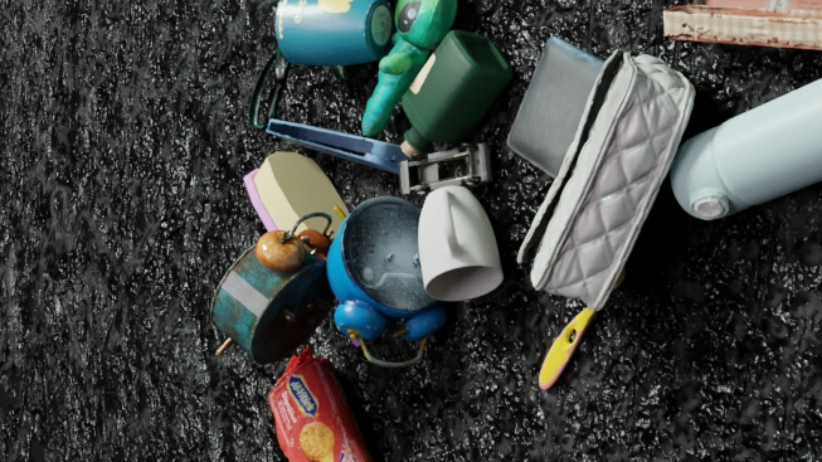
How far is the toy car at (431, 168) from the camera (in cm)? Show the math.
Endpoints: (398, 175), (490, 161)
Actual size ~ 8.8 cm
Size in pixels = sqrt((490 - 398)**2 + (175 - 161)**2) = 93 px
Focal length ~ 1160 px
Depth = focal length * actual size / size in pixels = 1160 * 8.8 / 93 = 109.8 cm
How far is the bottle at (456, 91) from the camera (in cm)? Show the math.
Endpoints: (488, 38), (405, 151)
Actual size ~ 13.3 cm
Size in pixels = sqrt((488 - 405)**2 + (151 - 38)**2) = 140 px
Depth = focal length * actual size / size in pixels = 1160 * 13.3 / 140 = 110.2 cm
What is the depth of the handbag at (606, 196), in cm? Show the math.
Endpoints: (659, 59), (552, 295)
Actual size ~ 20.3 cm
Size in pixels = sqrt((659 - 552)**2 + (295 - 59)**2) = 259 px
Depth = focal length * actual size / size in pixels = 1160 * 20.3 / 259 = 90.9 cm
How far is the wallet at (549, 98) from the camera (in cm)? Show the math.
Endpoints: (578, 47), (531, 164)
Actual size ~ 10.9 cm
Size in pixels = sqrt((578 - 531)**2 + (164 - 47)**2) = 126 px
Depth = focal length * actual size / size in pixels = 1160 * 10.9 / 126 = 100.3 cm
